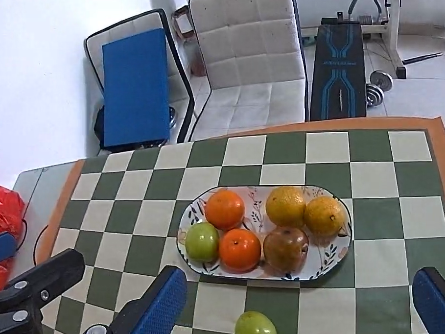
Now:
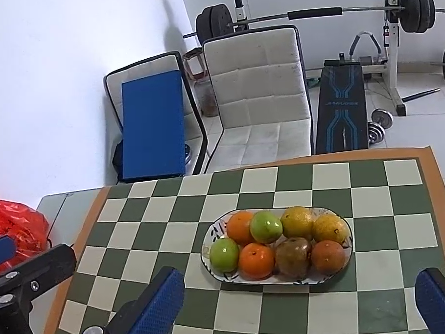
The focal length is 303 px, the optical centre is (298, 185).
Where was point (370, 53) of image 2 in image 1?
[370, 13]
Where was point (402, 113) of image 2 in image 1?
[402, 76]
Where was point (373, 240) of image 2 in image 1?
[374, 227]
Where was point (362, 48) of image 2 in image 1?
[361, 7]
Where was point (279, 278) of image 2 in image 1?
[266, 270]
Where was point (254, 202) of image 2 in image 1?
[239, 177]
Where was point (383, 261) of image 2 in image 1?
[385, 252]
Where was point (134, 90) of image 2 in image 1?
[115, 52]
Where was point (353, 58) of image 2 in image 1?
[352, 16]
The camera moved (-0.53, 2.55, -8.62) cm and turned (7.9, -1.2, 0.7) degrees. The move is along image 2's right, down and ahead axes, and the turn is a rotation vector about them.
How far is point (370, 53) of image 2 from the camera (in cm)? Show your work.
Same point in image 1: (370, 13)
Lens distortion: too large to triangulate
Depth: about 211.4 cm
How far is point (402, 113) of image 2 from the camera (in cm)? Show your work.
Same point in image 1: (402, 76)
Lens distortion: too large to triangulate
Depth: about 190.7 cm
